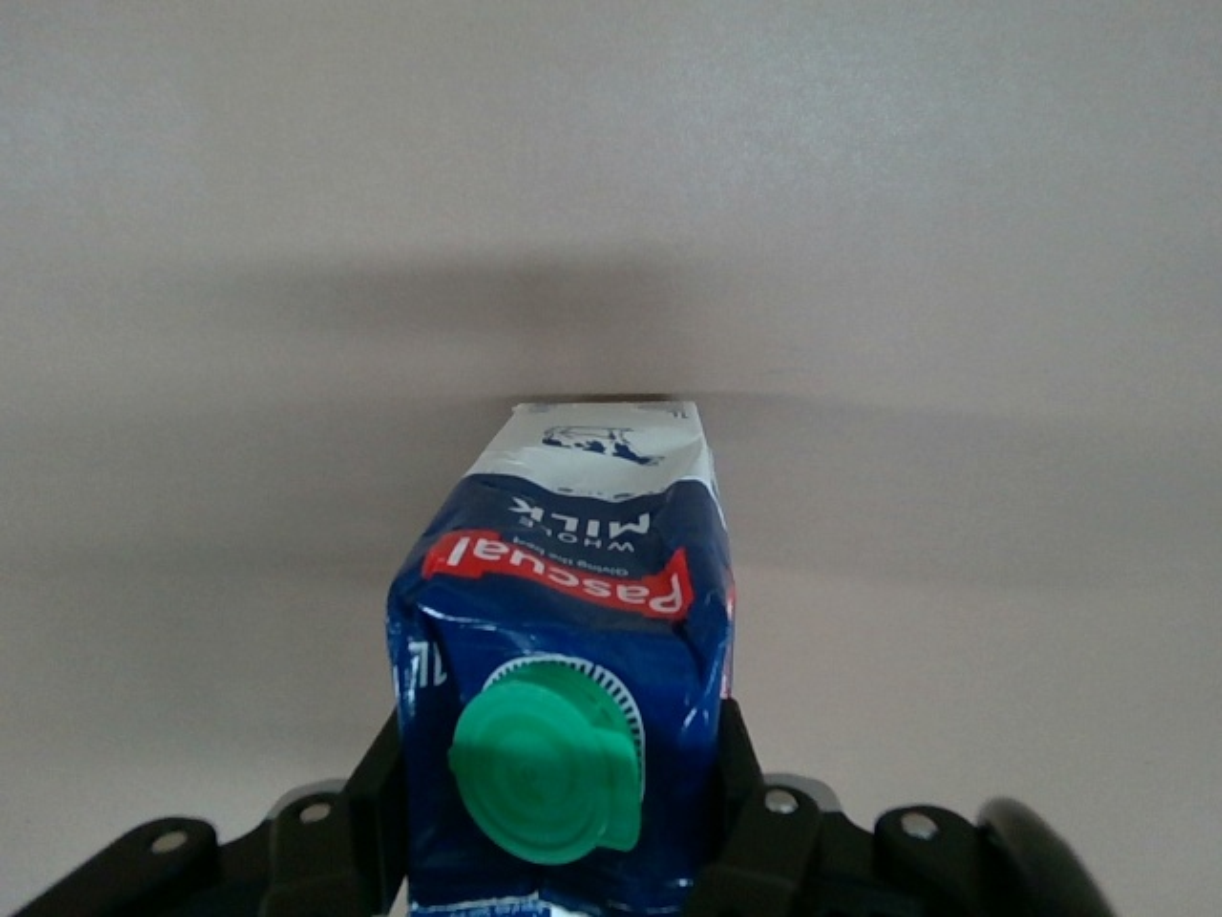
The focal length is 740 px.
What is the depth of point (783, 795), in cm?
11.4
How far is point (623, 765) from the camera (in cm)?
12.3
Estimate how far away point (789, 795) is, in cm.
11.4
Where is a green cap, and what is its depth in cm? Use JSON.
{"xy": [545, 755], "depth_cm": 12.4}
